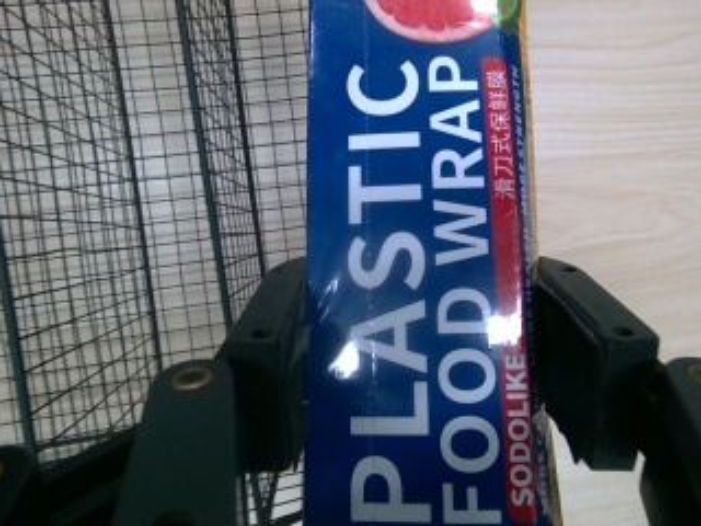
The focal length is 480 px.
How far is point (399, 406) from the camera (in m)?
0.078
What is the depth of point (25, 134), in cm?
29.8
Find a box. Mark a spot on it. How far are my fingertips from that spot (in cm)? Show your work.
Where the fingertips would meet: at (415, 294), depth: about 11.4 cm
Box: at (428, 446), depth: about 7.7 cm
Ahead = object depth - fingertip depth = 7.7 - 11.4 = -3.7 cm
Right of the fingertips: about -0.1 cm
Down from the fingertips: about 2.2 cm
Straight-line distance = sqrt(ahead^2 + right^2 + down^2) = sqrt((-3.7)^2 + (-0.1)^2 + 2.2^2) = 4.3 cm
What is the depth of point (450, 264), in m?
0.080
